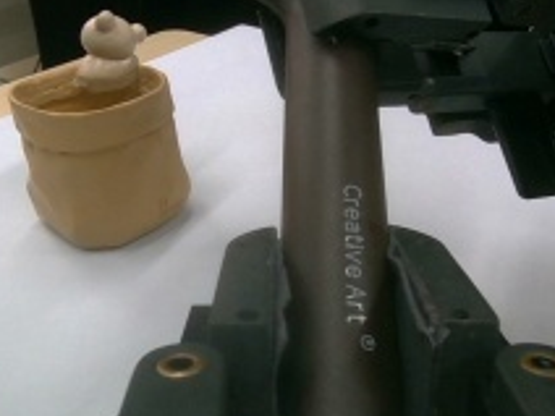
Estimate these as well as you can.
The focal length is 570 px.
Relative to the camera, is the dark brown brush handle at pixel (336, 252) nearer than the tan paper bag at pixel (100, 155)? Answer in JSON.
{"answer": true}
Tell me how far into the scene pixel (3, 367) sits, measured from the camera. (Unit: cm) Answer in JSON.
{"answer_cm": 22.7}
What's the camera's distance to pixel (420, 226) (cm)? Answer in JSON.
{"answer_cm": 33.1}
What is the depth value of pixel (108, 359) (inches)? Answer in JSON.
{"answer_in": 9.2}
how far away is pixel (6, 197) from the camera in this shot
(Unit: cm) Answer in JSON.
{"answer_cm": 33.1}
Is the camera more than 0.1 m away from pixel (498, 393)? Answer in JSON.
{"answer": false}
